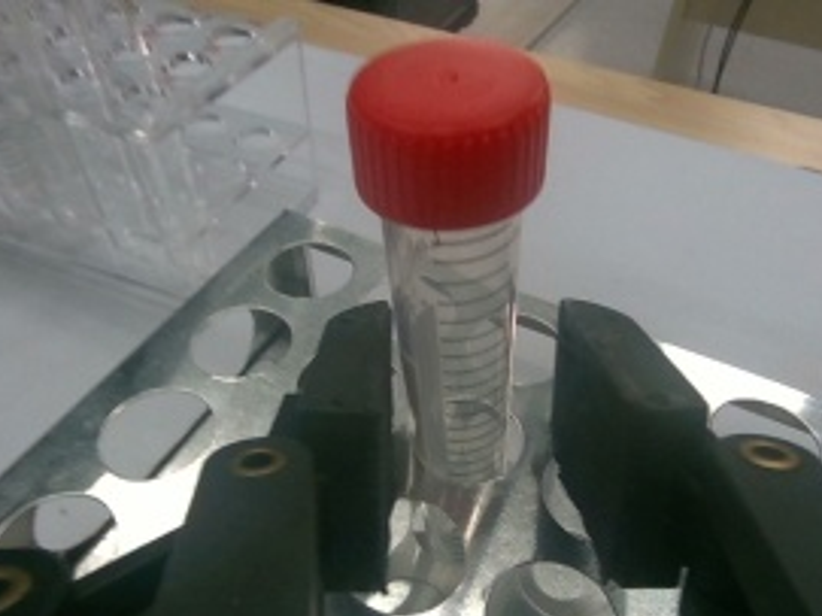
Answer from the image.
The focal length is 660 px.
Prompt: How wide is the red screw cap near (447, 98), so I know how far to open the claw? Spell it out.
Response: twenty millimetres

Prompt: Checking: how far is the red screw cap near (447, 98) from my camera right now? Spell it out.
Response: sixty-four millimetres

